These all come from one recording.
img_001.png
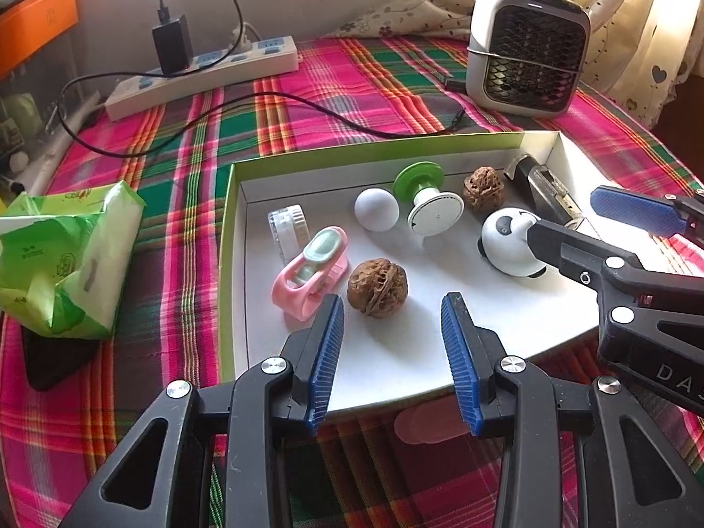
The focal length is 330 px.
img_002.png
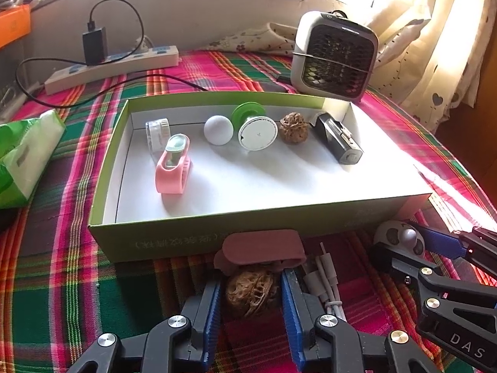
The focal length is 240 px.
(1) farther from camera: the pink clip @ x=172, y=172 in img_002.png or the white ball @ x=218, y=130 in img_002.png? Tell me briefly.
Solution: The white ball is the farther one.
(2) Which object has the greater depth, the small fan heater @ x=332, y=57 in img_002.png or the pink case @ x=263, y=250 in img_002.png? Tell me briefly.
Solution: Probably the small fan heater.
